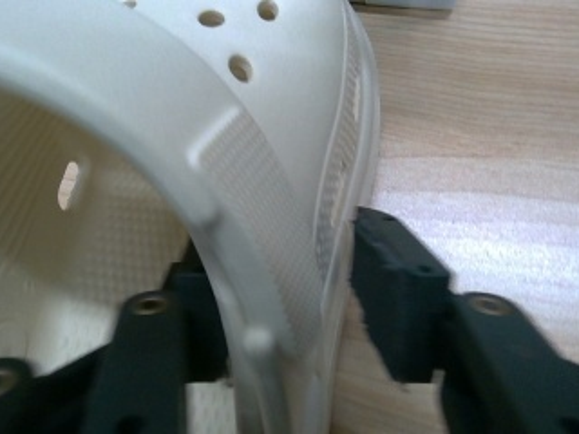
The camera sees point [505, 320] at a depth of 67 millimetres.
Point [505, 320] and point [527, 136] are 98 millimetres apart.
Point [558, 324] lies at roughly 122 millimetres from the camera.
From the camera's viewpoint, the closer of point [393, 308] and point [576, 268] is point [393, 308].
Between point [547, 201] and point [234, 328], the lens is nearest to point [234, 328].
The z-distance from the camera to point [527, 136] is 141 millimetres.
